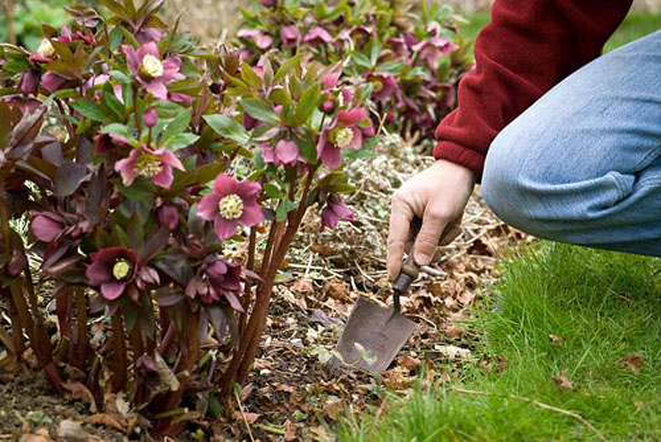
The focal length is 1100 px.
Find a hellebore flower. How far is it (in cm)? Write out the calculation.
Pixel: (148, 166)
Endpoints: (115, 167), (183, 166)
Span in the image = √((183 - 115)² + (167 - 166)²) = 68 px
Actual span ≈ 5.7 cm
Distance = focal length × actual span / span in the image = 1100 × 5.7 / 68 = 92.2 cm
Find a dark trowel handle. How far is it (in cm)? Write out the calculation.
Pixel: (405, 281)
Endpoints: (394, 307), (413, 260)
Span in the image = √((413 - 394)² + (307 - 260)²) = 51 px
Actual span ≈ 5.7 cm
Distance = focal length × actual span / span in the image = 1100 × 5.7 / 51 = 122.9 cm
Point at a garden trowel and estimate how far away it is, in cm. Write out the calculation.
Pixel: (378, 327)
Endpoints: (350, 365), (423, 266)
Span in the image = √((423 - 350)² + (365 - 266)²) = 123 px
Actual span ≈ 14.2 cm
Distance = focal length × actual span / span in the image = 1100 × 14.2 / 123 = 127.0 cm
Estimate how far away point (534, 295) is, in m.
1.319
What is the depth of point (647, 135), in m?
1.212
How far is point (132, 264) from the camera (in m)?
0.950
